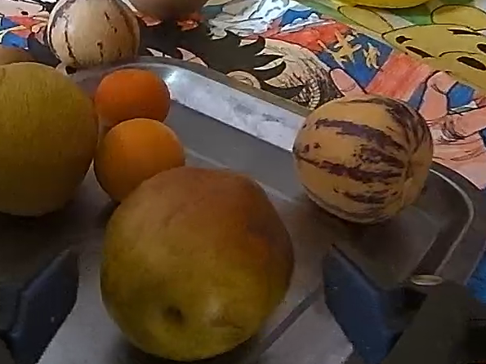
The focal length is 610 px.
1. In a right-to-left scan of the image, is the striped round fruit located at x=363, y=153 met after or before the midpoint?
Before
2. Turn this picture upside down. Is the striped round fruit located at x=363, y=153 then on the right or left of the yellow-green fruit located at x=19, y=127?
Left
